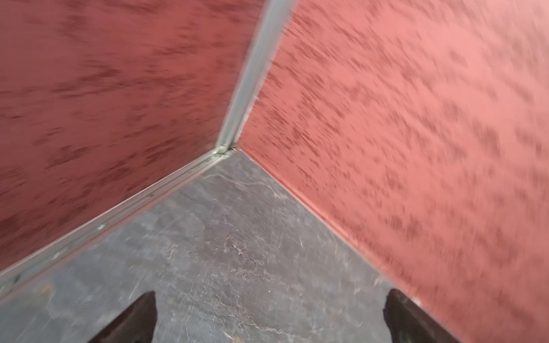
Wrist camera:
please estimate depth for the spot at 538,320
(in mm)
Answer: 438 millimetres.
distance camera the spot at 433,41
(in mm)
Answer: 345 millimetres.
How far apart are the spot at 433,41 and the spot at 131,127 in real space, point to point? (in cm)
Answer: 45 centimetres.
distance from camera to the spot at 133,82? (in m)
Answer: 0.27 metres.
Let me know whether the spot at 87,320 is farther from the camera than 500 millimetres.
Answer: No.
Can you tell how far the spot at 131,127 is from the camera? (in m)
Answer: 0.32 metres.
